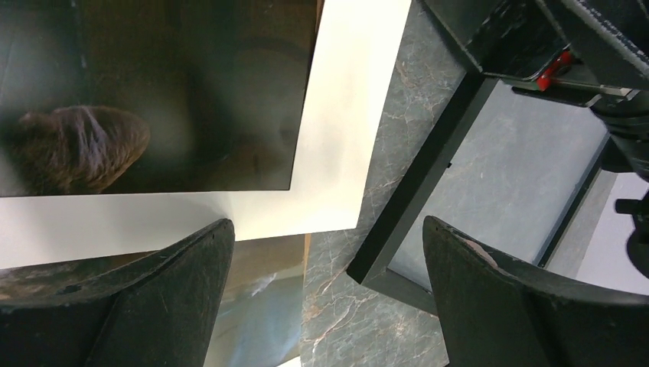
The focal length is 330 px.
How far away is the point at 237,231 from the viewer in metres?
0.16

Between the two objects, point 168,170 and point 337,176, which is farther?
point 337,176

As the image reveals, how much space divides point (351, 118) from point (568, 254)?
548 millimetres

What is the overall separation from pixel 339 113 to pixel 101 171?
0.11 metres

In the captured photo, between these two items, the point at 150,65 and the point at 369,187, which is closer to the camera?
the point at 150,65

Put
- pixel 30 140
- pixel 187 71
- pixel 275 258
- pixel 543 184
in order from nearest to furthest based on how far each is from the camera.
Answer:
pixel 30 140 → pixel 187 71 → pixel 275 258 → pixel 543 184

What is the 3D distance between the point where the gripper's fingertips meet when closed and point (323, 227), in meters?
0.04

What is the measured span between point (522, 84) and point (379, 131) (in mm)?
79

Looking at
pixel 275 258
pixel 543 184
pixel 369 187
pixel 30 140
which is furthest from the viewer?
pixel 543 184

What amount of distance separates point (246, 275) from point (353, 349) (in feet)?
0.42

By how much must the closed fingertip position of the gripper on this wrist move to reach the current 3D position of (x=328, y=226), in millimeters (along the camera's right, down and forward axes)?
(1, 6, 42)

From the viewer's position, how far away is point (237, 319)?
6.79 inches

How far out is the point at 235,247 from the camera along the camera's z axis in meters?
0.16

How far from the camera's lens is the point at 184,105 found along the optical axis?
0.413ft

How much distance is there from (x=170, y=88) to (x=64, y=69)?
0.03 meters

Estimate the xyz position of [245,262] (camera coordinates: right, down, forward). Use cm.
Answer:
(-4.2, 3.9, 16.4)

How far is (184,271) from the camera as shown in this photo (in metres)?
0.10

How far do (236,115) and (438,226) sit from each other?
3.69 inches

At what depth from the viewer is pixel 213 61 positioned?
12.7 cm

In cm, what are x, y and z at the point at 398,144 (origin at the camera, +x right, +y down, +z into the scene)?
(4.3, -2.5, 20.7)

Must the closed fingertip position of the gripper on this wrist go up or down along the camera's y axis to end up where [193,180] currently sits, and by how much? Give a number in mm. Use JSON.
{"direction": "up", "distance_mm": 20}

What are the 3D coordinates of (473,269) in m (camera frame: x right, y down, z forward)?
(0.042, 0.025, 0.095)

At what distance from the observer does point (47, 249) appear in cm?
11.4

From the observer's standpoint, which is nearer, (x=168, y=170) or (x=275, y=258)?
(x=168, y=170)

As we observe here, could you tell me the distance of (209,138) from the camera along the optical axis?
0.14 metres

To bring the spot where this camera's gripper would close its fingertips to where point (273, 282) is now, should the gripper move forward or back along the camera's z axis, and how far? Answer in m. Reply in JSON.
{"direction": "forward", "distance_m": 0.030}

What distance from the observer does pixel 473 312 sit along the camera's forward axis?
0.10 metres
